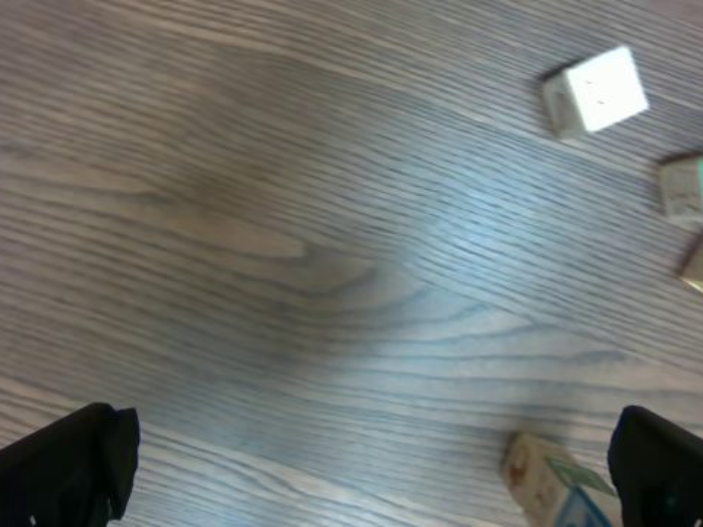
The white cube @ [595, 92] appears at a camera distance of 21.4 cm.
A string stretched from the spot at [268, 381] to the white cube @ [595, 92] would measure 21.6 cm.
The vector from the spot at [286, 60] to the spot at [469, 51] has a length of 9.3 cm.
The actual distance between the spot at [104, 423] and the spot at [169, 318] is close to 17.0 cm.
